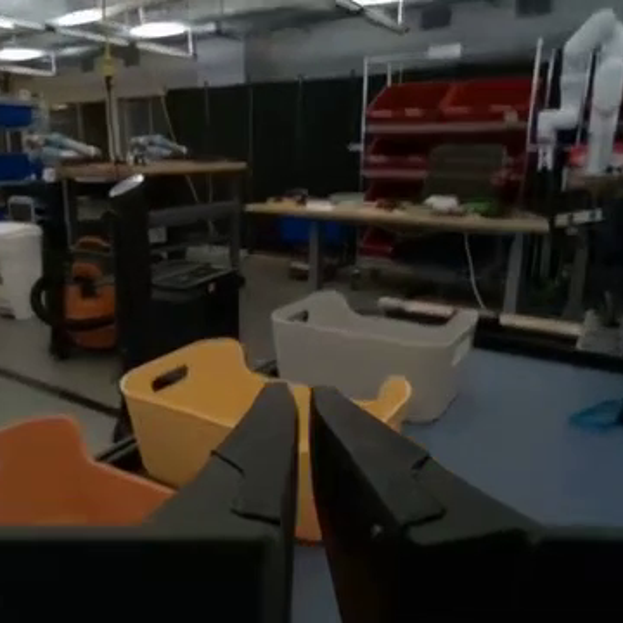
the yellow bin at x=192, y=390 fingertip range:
412 millimeters
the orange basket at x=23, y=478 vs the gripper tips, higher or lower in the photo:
Lower
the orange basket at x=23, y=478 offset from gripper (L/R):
Left by 166 millimeters
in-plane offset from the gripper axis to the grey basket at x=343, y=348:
Right by 73 millimeters / down by 162 millimeters
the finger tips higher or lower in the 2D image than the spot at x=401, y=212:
Lower
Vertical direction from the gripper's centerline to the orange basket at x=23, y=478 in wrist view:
Down
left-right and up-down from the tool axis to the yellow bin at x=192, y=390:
Left by 70 millimeters / down by 183 millimeters
